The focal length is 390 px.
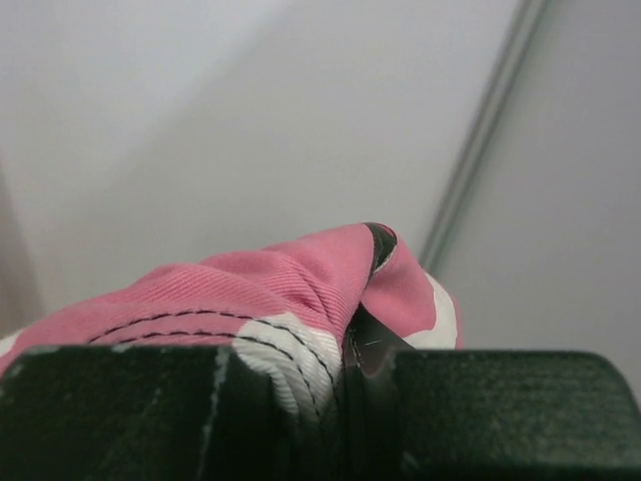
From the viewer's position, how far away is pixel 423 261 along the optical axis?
0.704 metres

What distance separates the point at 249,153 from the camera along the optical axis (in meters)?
0.527

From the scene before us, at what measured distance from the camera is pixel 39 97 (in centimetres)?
43.5

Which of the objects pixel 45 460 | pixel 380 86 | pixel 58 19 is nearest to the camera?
pixel 45 460

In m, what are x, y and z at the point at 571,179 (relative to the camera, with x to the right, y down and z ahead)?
(0.286, -0.074, 0.450)

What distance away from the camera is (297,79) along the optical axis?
19.10 inches

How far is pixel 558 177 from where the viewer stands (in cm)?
46.8

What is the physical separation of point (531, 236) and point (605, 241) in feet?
0.342

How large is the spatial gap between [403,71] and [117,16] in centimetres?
33.5

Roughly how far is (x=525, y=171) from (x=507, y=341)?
0.763 ft

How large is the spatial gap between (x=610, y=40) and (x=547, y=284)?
275 millimetres

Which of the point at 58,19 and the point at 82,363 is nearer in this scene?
the point at 82,363

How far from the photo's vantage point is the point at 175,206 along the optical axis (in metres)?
0.548

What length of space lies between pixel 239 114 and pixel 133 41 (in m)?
0.137

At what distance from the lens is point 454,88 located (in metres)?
0.533

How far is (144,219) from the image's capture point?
55.0 centimetres

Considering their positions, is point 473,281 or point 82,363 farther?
point 473,281

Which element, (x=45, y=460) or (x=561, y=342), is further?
(x=561, y=342)

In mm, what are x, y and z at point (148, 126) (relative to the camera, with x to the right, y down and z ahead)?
(-217, -143, 479)

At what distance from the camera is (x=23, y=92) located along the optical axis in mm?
429

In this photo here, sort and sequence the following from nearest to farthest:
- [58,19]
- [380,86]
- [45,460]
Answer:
[45,460], [58,19], [380,86]

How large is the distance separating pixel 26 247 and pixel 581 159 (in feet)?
2.343

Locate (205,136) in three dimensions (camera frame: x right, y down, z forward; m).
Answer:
(-0.153, -0.136, 0.501)
